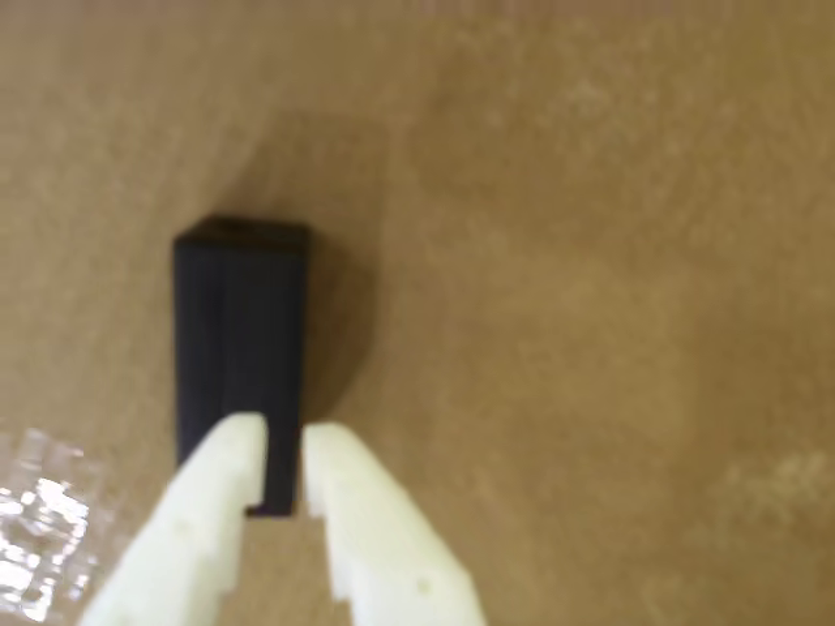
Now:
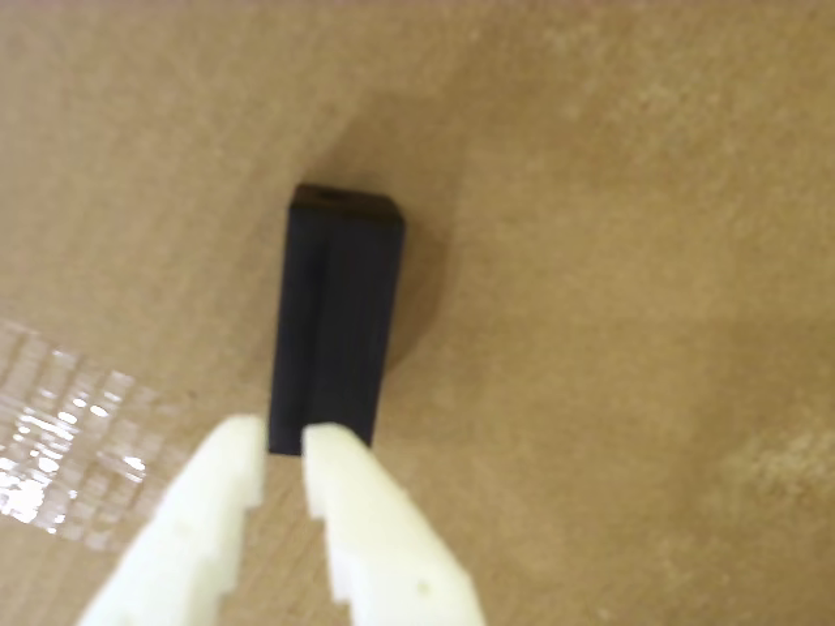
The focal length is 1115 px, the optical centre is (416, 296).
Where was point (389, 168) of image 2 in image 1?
[304, 193]
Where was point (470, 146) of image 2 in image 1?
[389, 164]
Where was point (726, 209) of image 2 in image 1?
[676, 214]
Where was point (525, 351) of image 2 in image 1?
[471, 382]
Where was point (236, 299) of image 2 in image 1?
[152, 343]
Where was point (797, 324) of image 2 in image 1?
[770, 335]
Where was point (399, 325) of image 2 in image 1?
[332, 361]
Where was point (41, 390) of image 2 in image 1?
out of view
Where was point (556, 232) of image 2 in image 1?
[492, 251]
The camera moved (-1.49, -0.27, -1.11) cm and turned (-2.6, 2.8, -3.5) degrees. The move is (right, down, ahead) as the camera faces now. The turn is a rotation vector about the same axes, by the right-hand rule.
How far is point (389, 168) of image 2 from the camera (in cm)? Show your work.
In image 1: (304, 193)
Lens distortion: small
With the camera's turn undone = (304, 193) rotated by (2.6, -2.8, 3.5) degrees = (256, 133)
Parallax in x = 256 - 389 = -133 px
Pixels from centre = 256 - 416 = -160 px
Depth = (focal length * move right - pixels from centre * move ahead) / parallax = (1115 * (-1.49) - (-160) * (-1.11)) / (-133) = (-1661.35 - 177.6) / (-133) = -1838.95 / (-133) = 13.8 cm
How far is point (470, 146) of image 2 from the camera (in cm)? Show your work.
In image 1: (389, 164)
Lens distortion: small
With the camera's turn undone = (389, 164) rotated by (2.6, -2.8, 3.5) degrees = (344, 109)
Parallax in x = 344 - 470 = -126 px
Pixels from centre = 344 - 416 = -72 px
Depth = (focal length * move right - pixels from centre * move ahead) / parallax = (1115 * (-1.49) - (-72) * (-1.11)) / (-126) = (-1661.35 - 79.92) / (-126) = -1741.27 / (-126) = 13.8 cm
